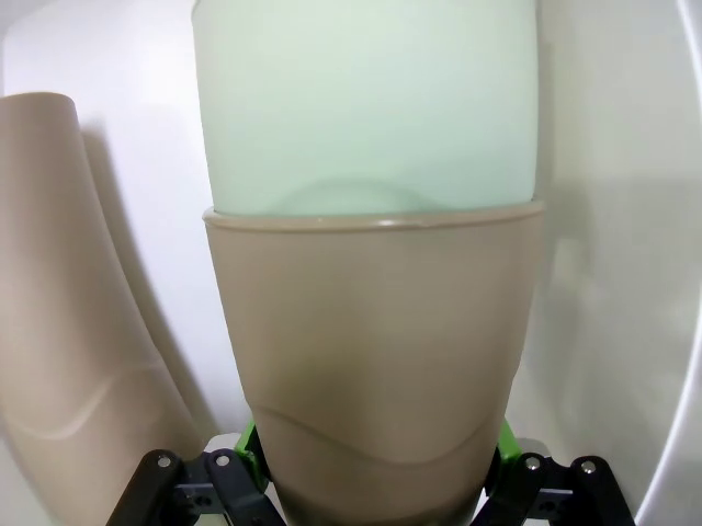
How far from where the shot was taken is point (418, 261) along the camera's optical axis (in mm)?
57

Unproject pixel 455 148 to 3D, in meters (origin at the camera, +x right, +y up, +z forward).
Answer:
(0.016, 0.019, 0.056)

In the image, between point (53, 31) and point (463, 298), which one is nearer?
point (463, 298)

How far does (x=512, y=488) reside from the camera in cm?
8.0

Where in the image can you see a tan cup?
(373, 363)

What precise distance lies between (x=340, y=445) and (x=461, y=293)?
39mm

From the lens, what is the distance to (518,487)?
8.0 centimetres

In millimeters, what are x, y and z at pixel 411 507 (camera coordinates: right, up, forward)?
(15, -55, 82)

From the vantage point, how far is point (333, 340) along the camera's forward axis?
63 mm

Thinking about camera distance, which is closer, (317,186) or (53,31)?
(317,186)

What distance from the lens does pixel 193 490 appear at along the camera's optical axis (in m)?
0.083

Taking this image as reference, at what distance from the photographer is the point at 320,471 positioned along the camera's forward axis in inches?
3.14

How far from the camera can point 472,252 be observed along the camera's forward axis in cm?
5.9

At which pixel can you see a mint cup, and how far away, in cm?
(368,110), 5.2 cm

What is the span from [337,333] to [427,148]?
0.032m

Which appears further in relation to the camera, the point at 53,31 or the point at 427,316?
the point at 53,31

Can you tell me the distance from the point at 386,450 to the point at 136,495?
5.9 centimetres

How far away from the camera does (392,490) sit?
0.257 ft
